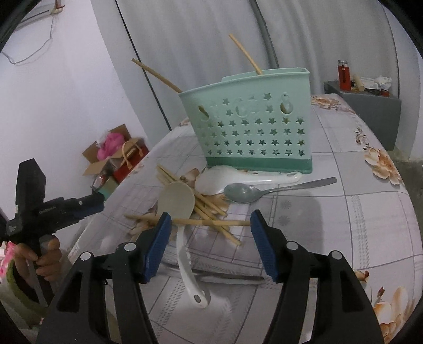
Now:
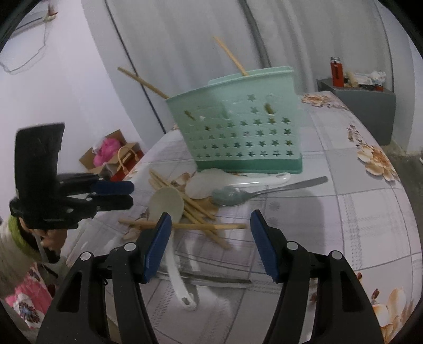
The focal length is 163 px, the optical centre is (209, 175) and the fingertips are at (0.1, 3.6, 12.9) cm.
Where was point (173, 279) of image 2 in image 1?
[184, 275]
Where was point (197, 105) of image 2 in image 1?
[211, 100]
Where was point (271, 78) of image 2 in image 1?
[287, 78]
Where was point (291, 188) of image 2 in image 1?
[301, 188]
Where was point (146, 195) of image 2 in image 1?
[154, 190]
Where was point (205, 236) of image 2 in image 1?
[216, 232]
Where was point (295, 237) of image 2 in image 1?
[304, 236]
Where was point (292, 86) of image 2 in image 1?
[308, 87]
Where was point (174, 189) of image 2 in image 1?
[183, 184]
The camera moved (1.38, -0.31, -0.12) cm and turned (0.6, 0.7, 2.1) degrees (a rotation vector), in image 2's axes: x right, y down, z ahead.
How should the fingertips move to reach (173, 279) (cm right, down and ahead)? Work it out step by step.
Same point in image 1: (184, 275)
Lens distortion: too large to triangulate
Estimated depth ≈ 14.5 cm
Right of the camera ≈ -3.9 cm
Down from the camera ≈ 11.0 cm
Offset = (right, down, depth) − fingertips = (-3.9, 11.0, 14.5) − (0.1, 3.6, 12.9) = (-4.0, 7.4, 1.6) cm
Between the fingers? no
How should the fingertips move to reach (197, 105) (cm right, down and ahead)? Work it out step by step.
Same point in image 1: (211, 100)
Lens distortion: too large to triangulate
Estimated depth ≈ 20.5 cm
Right of the camera ≈ -1.7 cm
Down from the camera ≈ -9.4 cm
Offset = (right, down, depth) − fingertips = (-1.7, -9.4, 20.5) − (0.1, 3.6, 12.9) = (-1.8, -13.0, 7.6) cm
Between the fingers? no
